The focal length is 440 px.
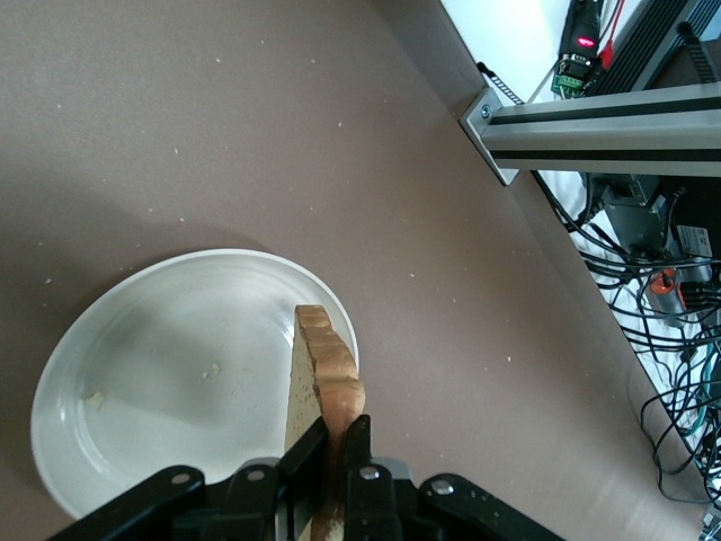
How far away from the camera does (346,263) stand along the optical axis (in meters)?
0.34

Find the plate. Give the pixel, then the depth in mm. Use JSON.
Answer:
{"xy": [135, 372], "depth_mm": 257}

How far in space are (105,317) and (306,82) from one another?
189 millimetres

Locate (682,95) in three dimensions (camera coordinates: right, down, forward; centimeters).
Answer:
(19.1, -10.8, 26.0)

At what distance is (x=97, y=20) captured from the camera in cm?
22.2

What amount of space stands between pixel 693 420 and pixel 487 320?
0.70 metres

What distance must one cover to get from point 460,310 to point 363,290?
0.381ft

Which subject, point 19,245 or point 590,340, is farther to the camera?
point 590,340

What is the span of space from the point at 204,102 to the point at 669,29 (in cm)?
44.7

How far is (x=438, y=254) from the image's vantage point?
0.39m

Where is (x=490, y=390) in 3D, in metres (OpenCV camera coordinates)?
(0.137, 0.125, 0.472)

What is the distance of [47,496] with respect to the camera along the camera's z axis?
0.26m

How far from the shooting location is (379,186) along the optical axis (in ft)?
1.10

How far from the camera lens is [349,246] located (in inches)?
13.13

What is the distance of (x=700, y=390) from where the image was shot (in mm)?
806

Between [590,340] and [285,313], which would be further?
[590,340]

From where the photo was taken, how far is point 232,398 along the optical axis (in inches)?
11.62

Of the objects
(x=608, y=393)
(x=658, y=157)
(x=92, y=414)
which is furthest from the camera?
(x=608, y=393)
